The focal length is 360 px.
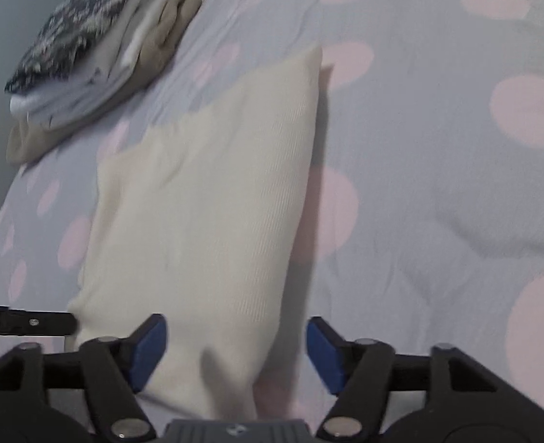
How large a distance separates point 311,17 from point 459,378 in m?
0.406

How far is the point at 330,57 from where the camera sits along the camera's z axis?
0.316m

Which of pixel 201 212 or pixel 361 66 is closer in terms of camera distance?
pixel 201 212

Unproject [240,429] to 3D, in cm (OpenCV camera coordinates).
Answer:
(-0.5, 3.5, 5.4)

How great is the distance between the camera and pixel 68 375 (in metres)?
0.072

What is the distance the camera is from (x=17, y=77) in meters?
0.452

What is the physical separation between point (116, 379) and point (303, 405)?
146mm

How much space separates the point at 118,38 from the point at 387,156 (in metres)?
0.454

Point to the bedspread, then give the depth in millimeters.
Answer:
(484,154), 195 millimeters

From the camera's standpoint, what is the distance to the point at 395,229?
20.9 centimetres

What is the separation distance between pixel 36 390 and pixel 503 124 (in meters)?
0.263

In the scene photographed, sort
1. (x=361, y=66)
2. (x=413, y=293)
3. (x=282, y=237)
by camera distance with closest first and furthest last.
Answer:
(x=413, y=293) < (x=282, y=237) < (x=361, y=66)

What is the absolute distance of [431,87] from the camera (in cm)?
23.8

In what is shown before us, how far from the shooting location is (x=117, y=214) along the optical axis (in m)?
0.314

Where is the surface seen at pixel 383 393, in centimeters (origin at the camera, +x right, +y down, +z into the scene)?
(2.4, 3.6, 6.8)

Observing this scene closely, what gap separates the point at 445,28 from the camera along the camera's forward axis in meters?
0.266

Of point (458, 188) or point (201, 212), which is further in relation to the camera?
point (201, 212)

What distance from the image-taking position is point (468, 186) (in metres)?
0.194
